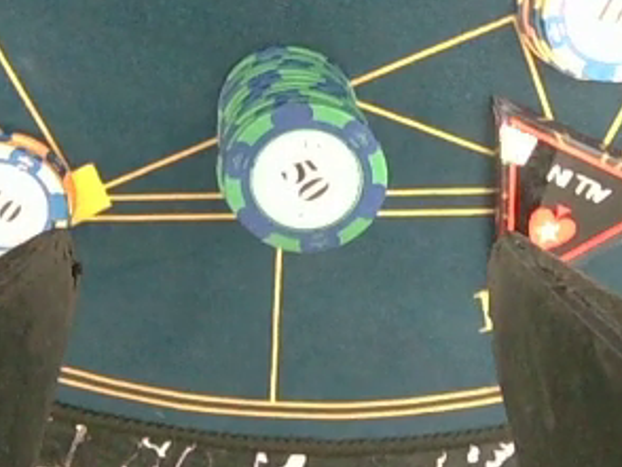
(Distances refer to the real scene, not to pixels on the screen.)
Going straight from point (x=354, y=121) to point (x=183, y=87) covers 7.0 cm.
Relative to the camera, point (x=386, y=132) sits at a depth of 25.3 cm.
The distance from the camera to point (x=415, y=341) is 28.9 cm.
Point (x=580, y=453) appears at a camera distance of 10.7 cm.
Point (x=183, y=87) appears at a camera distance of 24.5 cm.
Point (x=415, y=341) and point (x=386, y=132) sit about 7.8 cm from each other.
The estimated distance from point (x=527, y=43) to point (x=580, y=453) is 15.6 cm.
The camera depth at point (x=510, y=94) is 24.7 cm.
